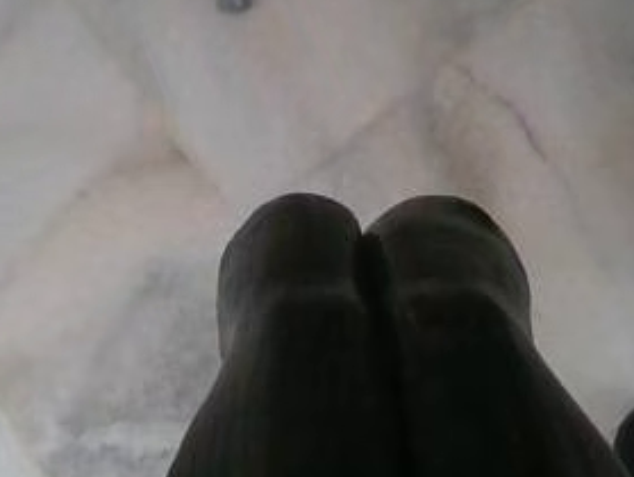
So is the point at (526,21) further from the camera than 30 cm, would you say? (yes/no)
Yes.

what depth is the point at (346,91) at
69.3 cm.

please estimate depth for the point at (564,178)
66.1 cm.

